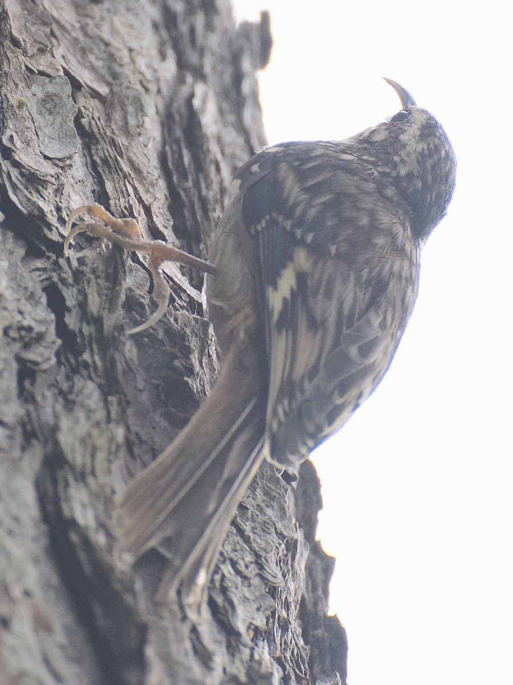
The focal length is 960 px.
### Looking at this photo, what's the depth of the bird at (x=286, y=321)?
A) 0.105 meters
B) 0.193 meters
B) 0.193 meters

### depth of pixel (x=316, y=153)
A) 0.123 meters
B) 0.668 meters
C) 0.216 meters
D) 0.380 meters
C) 0.216 meters

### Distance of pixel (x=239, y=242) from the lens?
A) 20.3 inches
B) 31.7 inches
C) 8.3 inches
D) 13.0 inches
C) 8.3 inches

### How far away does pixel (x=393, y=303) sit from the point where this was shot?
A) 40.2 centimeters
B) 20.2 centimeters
B) 20.2 centimeters

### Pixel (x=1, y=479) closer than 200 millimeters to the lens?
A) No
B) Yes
B) Yes

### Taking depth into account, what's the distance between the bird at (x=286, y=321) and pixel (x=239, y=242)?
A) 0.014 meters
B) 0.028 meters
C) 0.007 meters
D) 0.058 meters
B) 0.028 meters

